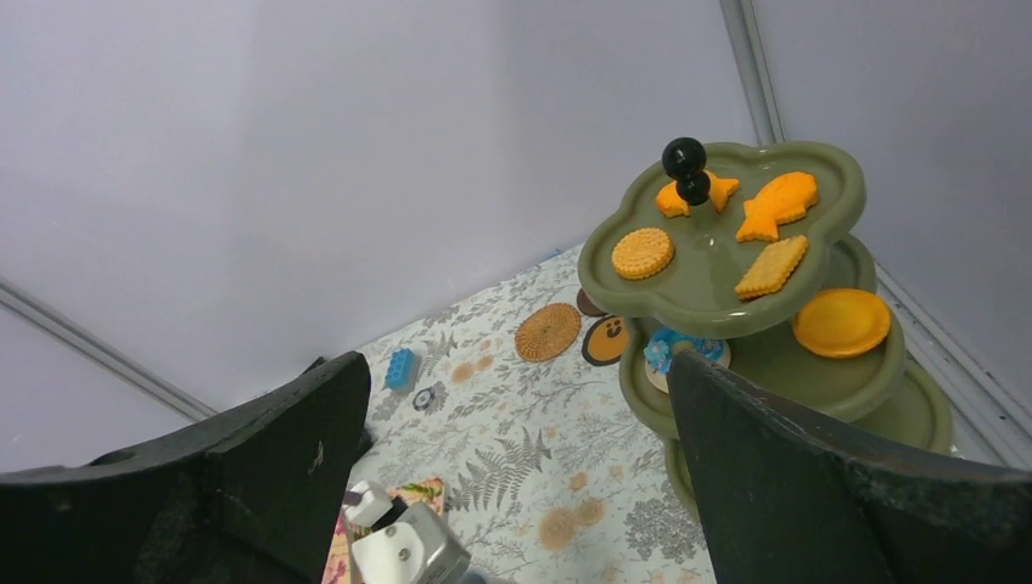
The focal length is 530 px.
Determine whether the woven coaster at pixel [549, 329] is narrower than 5.8 cm.
Options: No | Yes
No
The woven coaster at pixel [549, 329] is how far from the smiley coaster at pixel [607, 335]?
Options: 17.2 cm | 10.1 cm
10.1 cm
